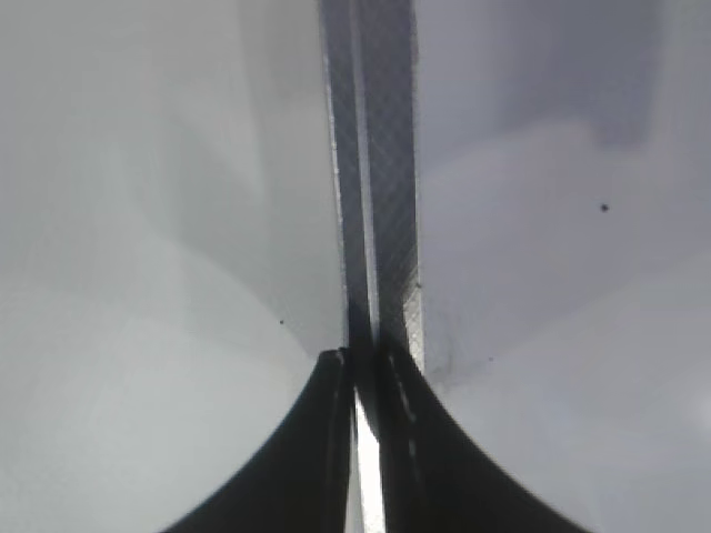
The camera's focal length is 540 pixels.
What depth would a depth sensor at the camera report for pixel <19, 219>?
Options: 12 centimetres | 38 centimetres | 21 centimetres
12 centimetres
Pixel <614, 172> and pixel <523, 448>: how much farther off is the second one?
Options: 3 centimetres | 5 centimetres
3 centimetres
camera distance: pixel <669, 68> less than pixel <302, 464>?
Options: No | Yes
No
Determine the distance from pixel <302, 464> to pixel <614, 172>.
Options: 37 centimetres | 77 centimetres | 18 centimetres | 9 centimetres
9 centimetres
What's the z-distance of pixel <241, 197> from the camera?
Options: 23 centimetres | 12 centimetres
12 centimetres
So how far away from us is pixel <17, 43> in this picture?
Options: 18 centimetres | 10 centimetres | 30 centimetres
10 centimetres
